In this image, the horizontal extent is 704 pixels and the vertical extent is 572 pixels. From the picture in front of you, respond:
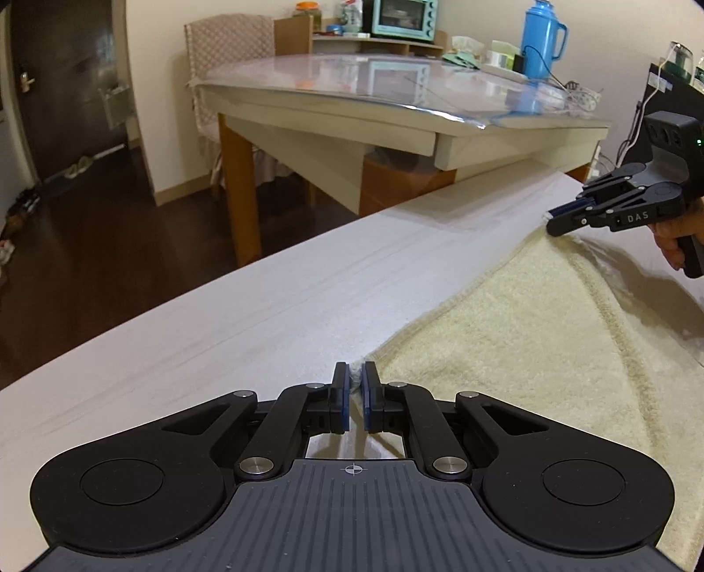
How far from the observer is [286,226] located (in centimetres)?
137.8

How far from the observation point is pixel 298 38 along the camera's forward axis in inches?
45.16

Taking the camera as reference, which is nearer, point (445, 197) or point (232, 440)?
point (232, 440)

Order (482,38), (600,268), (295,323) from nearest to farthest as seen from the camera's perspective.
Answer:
(295,323) < (600,268) < (482,38)

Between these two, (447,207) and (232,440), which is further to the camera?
(447,207)

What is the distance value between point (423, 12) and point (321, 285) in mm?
1957

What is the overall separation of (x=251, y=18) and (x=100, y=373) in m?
1.64

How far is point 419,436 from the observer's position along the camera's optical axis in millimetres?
71

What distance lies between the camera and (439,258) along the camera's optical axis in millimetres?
265

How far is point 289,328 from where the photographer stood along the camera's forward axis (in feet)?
0.68

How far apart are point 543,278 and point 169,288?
4.080 feet

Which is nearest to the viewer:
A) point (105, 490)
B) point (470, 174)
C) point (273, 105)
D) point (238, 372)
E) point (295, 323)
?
point (105, 490)

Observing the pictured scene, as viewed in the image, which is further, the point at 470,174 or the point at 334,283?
the point at 470,174

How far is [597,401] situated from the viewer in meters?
0.16

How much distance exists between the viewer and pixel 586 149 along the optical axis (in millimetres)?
695

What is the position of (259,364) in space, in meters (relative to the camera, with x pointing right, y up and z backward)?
(-0.055, -0.044, -0.186)

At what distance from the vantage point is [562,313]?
0.736 ft

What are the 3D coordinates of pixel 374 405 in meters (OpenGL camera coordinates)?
(0.007, -0.037, -0.102)

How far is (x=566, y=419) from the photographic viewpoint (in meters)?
0.16

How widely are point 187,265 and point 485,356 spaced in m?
1.29

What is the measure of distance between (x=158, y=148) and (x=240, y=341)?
65.75 inches

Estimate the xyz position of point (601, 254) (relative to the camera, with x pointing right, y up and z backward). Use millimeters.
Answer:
(280, 40, -290)
